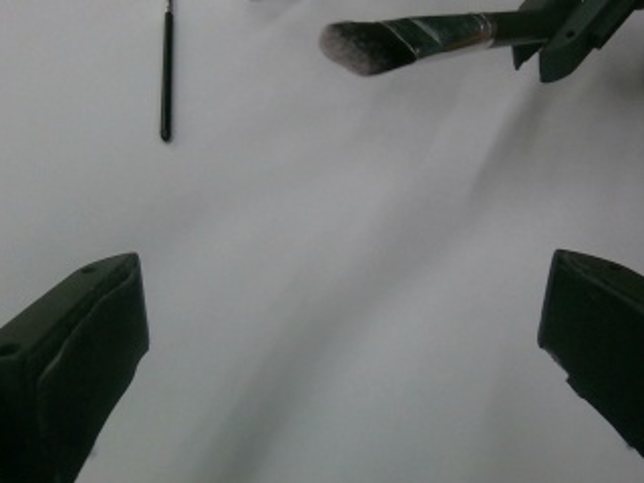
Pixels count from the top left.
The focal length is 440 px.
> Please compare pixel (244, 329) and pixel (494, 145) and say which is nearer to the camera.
pixel (244, 329)
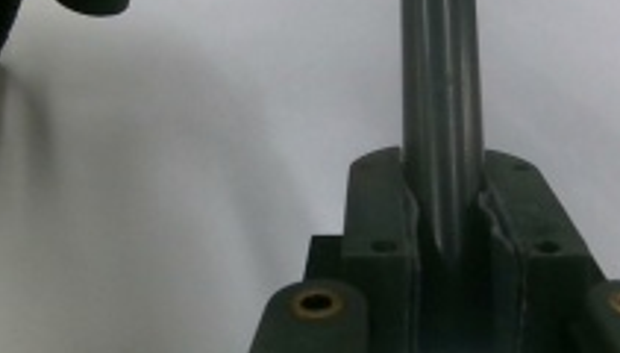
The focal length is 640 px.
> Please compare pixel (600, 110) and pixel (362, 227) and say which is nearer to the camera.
pixel (362, 227)
